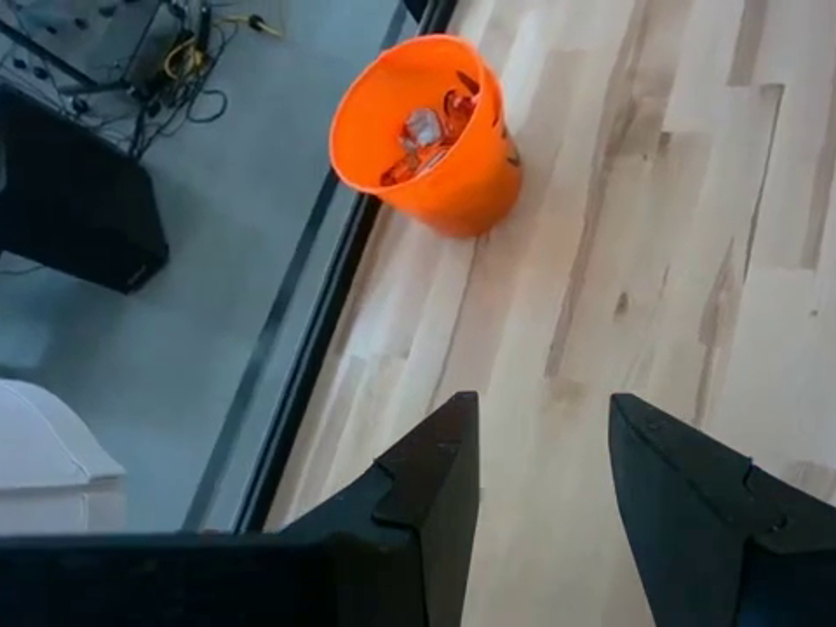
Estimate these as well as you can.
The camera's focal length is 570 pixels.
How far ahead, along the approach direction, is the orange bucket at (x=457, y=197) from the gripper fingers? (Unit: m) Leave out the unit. 0.365
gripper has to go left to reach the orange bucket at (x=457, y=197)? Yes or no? yes
